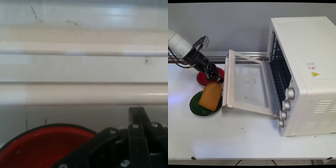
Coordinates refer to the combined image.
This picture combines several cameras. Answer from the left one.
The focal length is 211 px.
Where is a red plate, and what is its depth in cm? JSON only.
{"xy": [39, 147], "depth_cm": 23.8}
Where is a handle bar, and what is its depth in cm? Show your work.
Pixel: (98, 93)
Edges: (98, 84), (98, 104)
Size in the image = 104 - 84 = 20 px
True size ~ 1.5 cm
Depth = focal length * true size / size in the image = 211 * 1.5 / 20 = 15.8 cm
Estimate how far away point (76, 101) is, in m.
0.17
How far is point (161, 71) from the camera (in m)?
0.32
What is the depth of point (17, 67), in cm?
29.7
